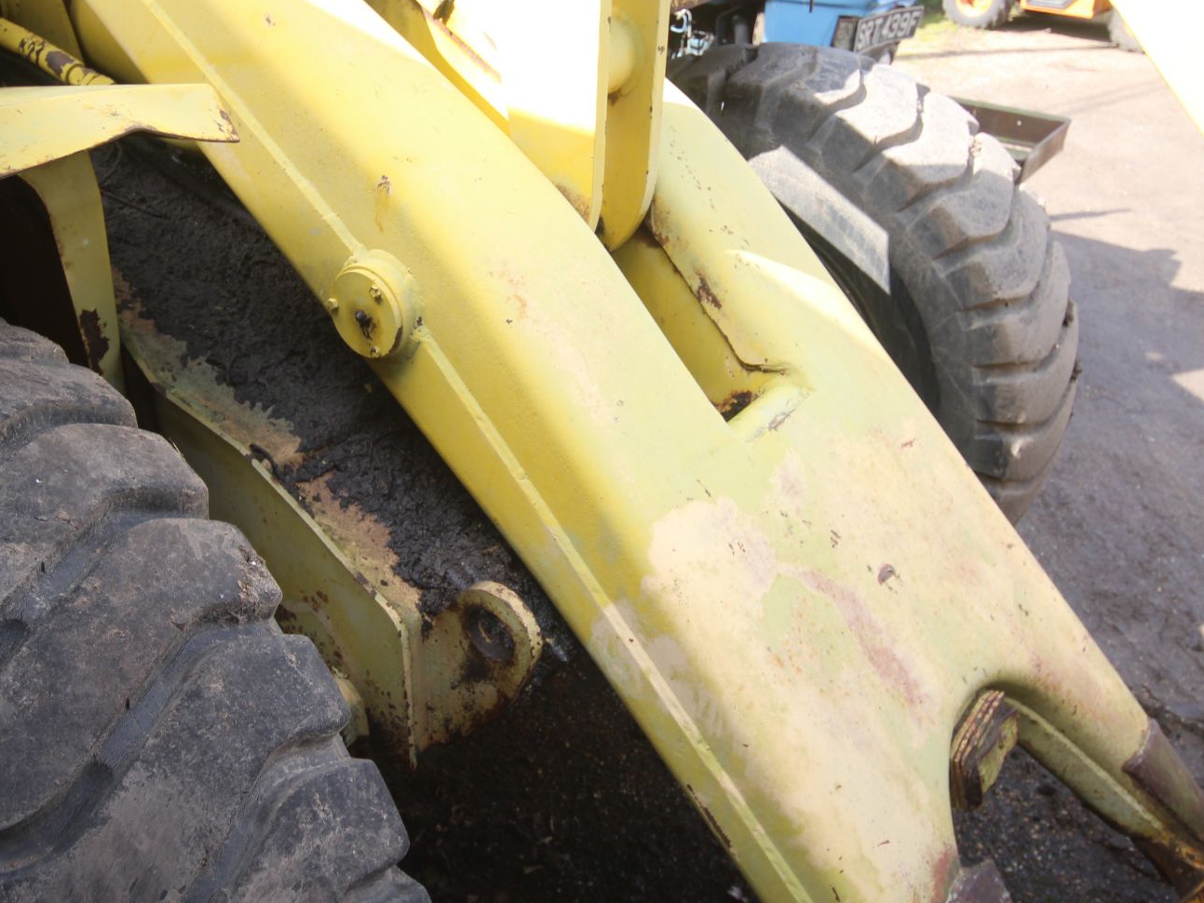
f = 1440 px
- the metal bracket near (334,574) z distance from camera: 1.88 meters
- the point at (322,393) distance from viewpoint: 1.99 meters
- closer: the point at (892,447) or the large tractor tire near (917,240): The point at (892,447)
- closest between the point at (265,779) and the point at (954,171): The point at (265,779)
- true distance the large tractor tire near (917,240) to the metal bracket near (334,574): 1.50 meters
